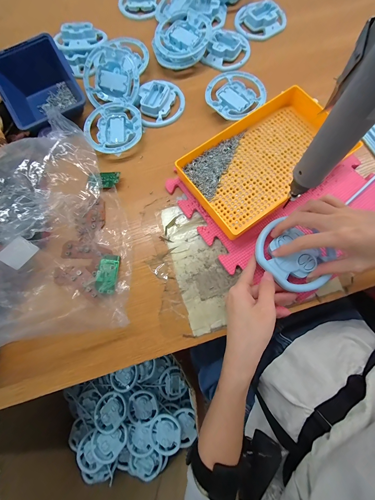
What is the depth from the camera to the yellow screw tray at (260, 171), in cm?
33.7
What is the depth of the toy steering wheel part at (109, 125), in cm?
37.2
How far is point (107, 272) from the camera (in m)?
0.312
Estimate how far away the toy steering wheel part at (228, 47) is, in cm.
40.9
